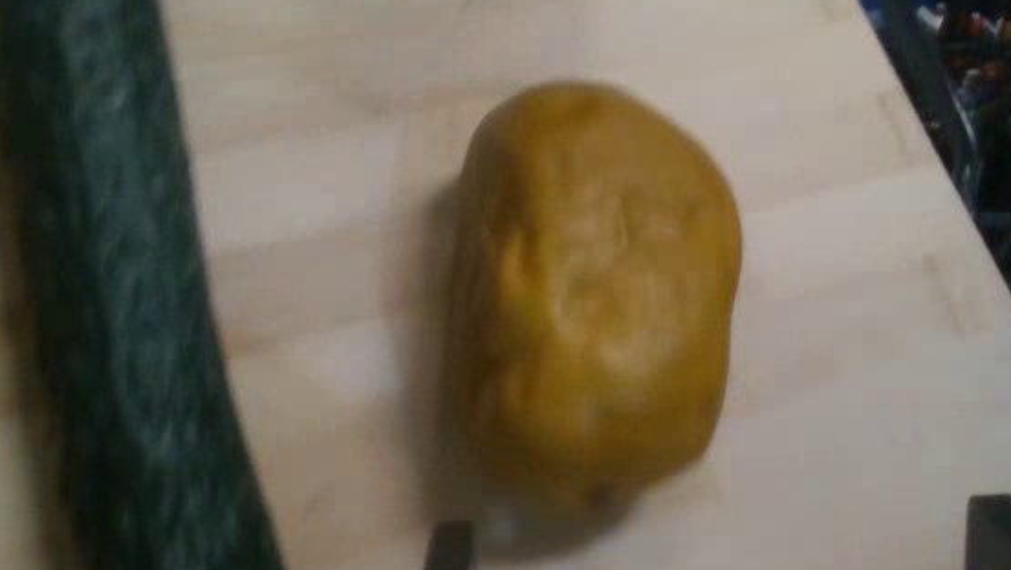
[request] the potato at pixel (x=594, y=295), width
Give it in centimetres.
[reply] 5.9 cm
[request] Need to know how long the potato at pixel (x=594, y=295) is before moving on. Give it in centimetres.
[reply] 9.6 cm
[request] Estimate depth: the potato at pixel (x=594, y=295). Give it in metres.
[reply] 0.214 m
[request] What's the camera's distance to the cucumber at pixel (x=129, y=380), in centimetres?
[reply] 20.7 cm
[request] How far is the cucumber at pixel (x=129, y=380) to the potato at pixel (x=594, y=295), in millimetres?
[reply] 89 mm
